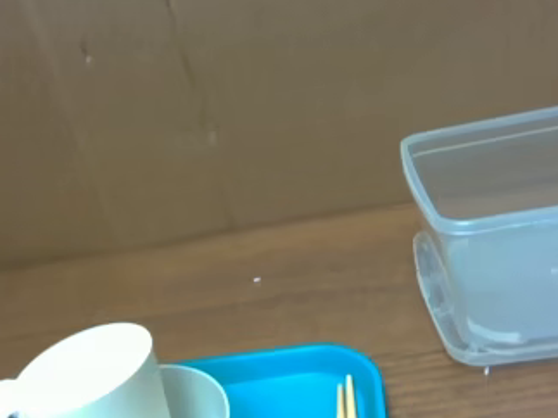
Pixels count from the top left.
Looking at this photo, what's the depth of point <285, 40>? 0.566 m
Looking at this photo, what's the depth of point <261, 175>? 0.627 m
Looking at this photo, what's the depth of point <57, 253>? 0.696 m
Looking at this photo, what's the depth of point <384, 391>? 0.363 m
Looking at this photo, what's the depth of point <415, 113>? 0.586 m
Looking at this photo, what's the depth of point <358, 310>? 0.458 m
